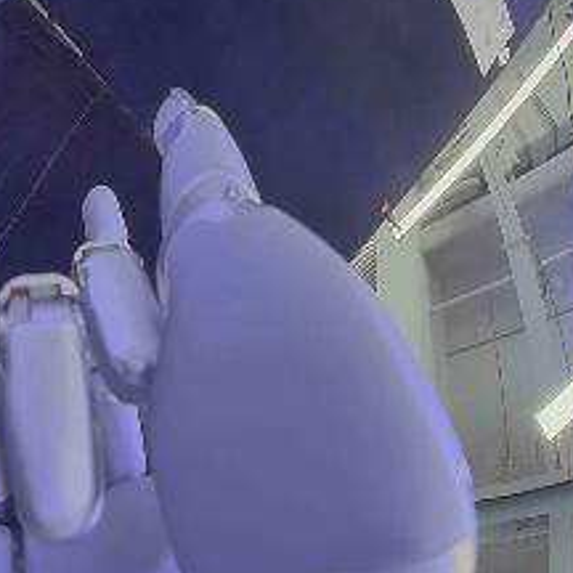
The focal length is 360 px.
How far back from the lens is the spot at (x=372, y=226)? A rough figure will do.
Answer:
Roughly 127 centimeters.
The spot at (x=133, y=168) vs the spot at (x=330, y=147), which is nearer the lens?
Answer:
The spot at (x=133, y=168).
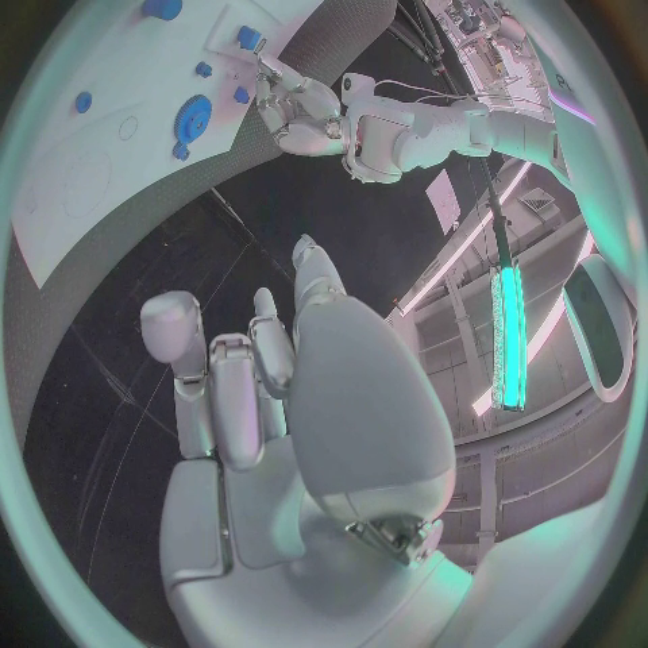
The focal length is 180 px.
How far back from the lens is the spot at (x=172, y=411)? A rough figure will do.
Answer:
Roughly 54 centimeters.
The spot at (x=297, y=232) vs the spot at (x=227, y=284), which is nearer the lens?
Answer:
The spot at (x=227, y=284).
